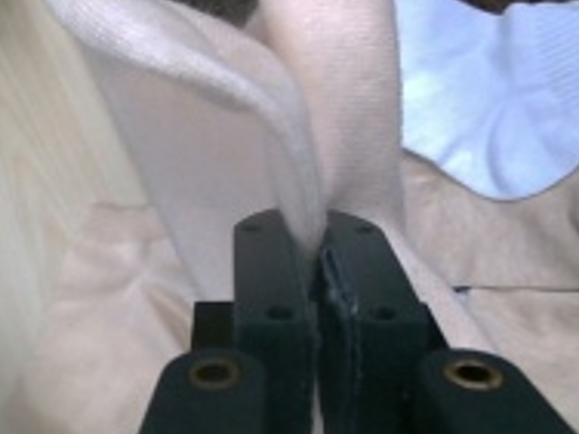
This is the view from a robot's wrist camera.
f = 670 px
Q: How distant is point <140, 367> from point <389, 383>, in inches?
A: 9.6 inches.
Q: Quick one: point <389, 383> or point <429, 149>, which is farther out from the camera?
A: Point <429, 149>.
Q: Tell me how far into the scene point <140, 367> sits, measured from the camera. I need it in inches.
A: 12.0 inches.
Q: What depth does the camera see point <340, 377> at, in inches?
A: 3.3 inches.
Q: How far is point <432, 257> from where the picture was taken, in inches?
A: 11.2 inches.
